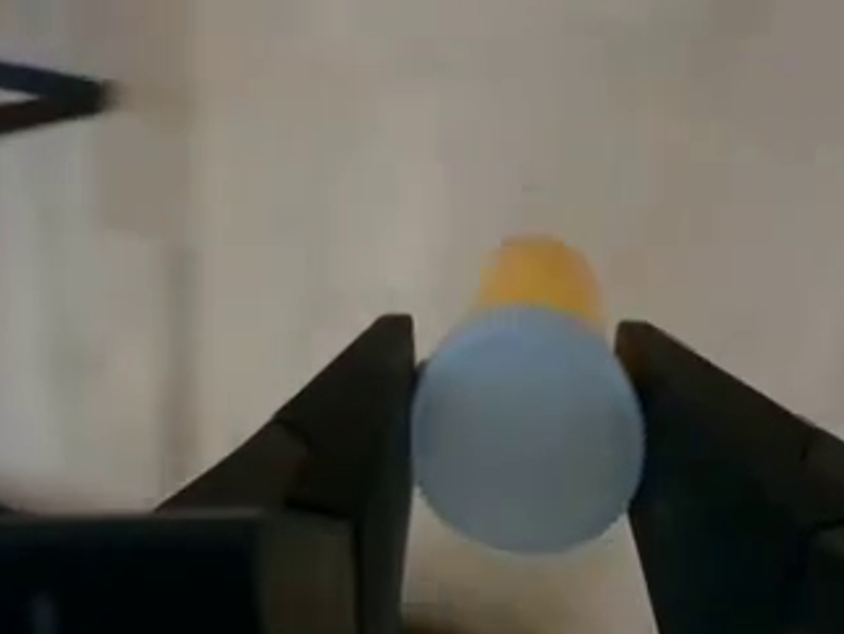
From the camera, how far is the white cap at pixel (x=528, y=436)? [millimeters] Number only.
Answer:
84
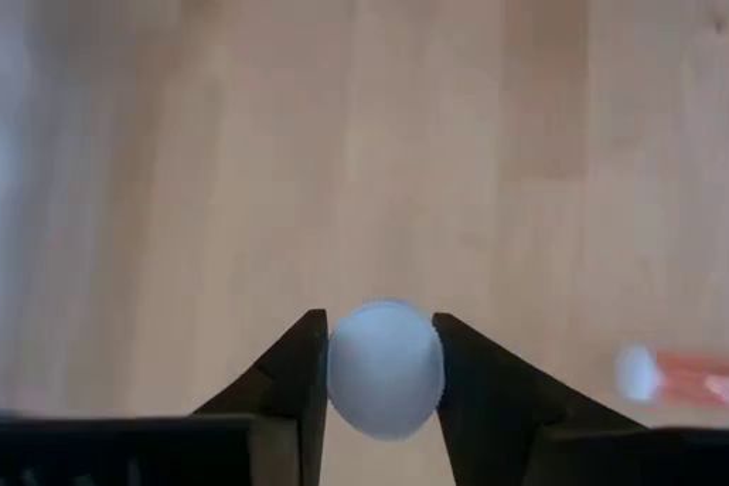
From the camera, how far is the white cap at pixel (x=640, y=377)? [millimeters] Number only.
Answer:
268
